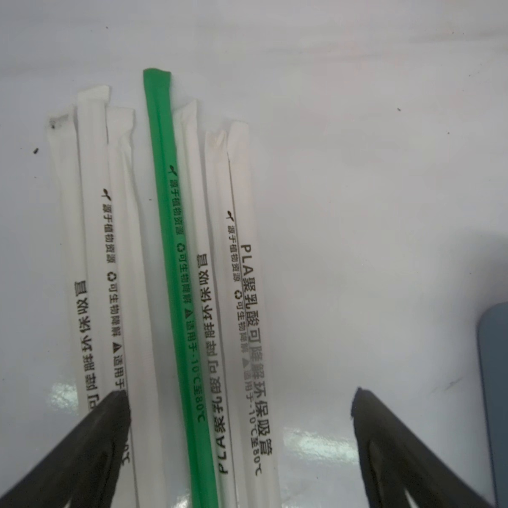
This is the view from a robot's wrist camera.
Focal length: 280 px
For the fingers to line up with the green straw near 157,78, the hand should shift 4.6 cm left.
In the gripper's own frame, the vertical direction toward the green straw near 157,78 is up.
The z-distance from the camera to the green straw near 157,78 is 15.4 cm.
